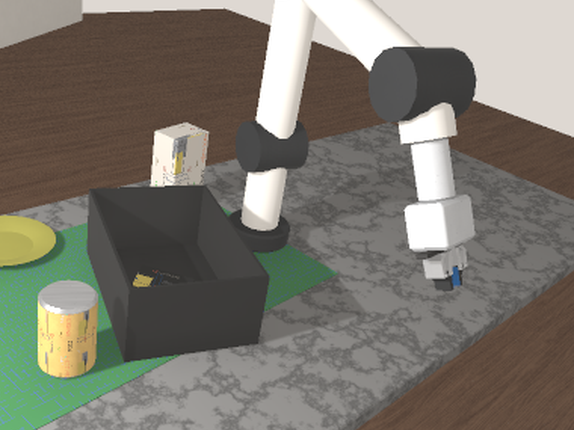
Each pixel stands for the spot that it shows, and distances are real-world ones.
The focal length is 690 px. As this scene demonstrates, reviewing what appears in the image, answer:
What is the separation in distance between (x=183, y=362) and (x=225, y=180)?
637 millimetres

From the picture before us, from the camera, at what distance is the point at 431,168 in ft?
2.853

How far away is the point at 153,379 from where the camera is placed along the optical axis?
933 millimetres

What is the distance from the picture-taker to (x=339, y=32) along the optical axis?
38.37 inches

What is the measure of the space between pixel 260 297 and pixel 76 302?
0.259 metres

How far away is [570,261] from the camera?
1.458m

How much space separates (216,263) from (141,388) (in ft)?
1.009

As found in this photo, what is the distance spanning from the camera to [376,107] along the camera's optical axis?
0.885m

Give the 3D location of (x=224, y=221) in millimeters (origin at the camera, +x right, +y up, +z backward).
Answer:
(-102, -10, -1129)

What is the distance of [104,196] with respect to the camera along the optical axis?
114.8 centimetres

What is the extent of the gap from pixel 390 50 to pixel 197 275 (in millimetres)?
521

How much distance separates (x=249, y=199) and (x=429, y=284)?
1.199ft

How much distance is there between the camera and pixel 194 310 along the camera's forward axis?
3.139ft

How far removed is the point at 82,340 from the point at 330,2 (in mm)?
573

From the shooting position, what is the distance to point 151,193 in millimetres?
1181

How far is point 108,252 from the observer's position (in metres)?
1.015

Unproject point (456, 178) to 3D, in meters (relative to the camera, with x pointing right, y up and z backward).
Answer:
(0.434, 0.093, -1.779)

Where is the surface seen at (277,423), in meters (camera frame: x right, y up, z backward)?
(-0.013, -0.271, -0.897)
